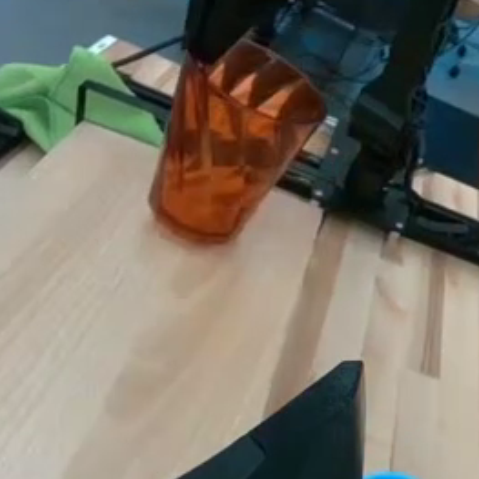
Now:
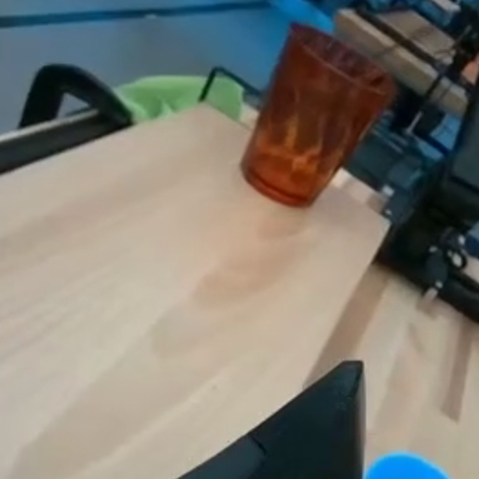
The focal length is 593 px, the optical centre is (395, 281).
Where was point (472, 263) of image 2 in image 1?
[435, 182]
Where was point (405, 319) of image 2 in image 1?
[371, 273]
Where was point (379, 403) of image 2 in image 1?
hidden
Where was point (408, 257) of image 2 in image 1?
[363, 200]
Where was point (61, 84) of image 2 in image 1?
out of view
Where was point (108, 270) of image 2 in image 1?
[3, 418]
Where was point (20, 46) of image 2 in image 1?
out of view
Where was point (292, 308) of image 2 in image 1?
[221, 380]
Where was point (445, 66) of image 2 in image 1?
out of view
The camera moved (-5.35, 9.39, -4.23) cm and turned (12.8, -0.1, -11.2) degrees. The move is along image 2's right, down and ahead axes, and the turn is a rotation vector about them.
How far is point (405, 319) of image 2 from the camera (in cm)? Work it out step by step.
Same point in image 1: (371, 273)
Lens distortion: small
Corrected for the turn = (371, 273) rotated by (-12.8, 0.1, 11.2) degrees = (360, 402)
Parallax in y = 402 − 319 = 83 px
Pixels from centre = 402 − 281 = 121 px
Depth = (focal length × move down − pixels from centre × move ahead) / parallax = (593 × 9.39 − 121 × (-4.23)) / 83 = (5568.27 − (-511.83)) / 83 = 6080.1 / 83 = 73.3 cm
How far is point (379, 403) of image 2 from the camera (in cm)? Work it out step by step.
Same point in image 1: hidden, so can't triangulate
Depth ≈ 58.6 cm
